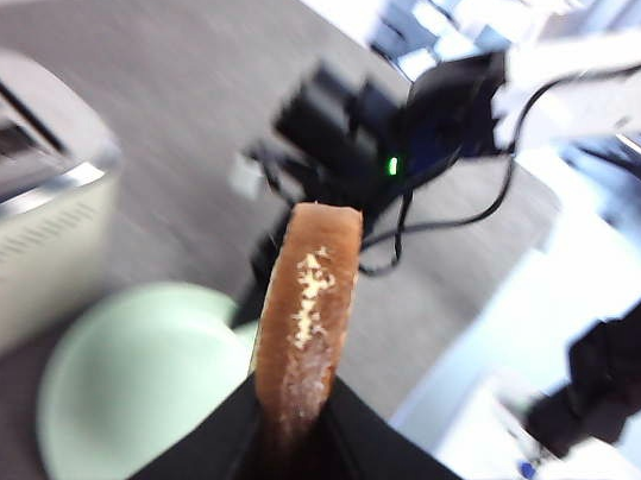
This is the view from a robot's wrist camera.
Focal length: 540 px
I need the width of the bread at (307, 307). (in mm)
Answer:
I'd say 16 mm.
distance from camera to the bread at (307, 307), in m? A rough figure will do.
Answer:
Estimated at 0.10 m.
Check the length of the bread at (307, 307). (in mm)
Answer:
Best guess, 54 mm.
